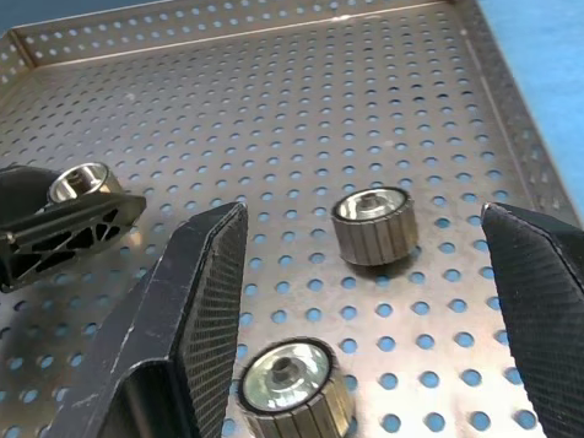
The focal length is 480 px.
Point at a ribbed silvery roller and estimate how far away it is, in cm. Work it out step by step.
Position in the image: (293, 396)
Opposite edges: (247, 420), (344, 383)
Apparent size = √((344 - 247)² + (420 - 383)²) = 104 px
Actual size ≈ 3.3 cm
Depth = focal length · actual size / apparent size = 480 · 3.3 / 104 = 15.2 cm
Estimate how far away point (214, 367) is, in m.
0.072
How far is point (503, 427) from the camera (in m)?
0.151
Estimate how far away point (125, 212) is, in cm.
24.8
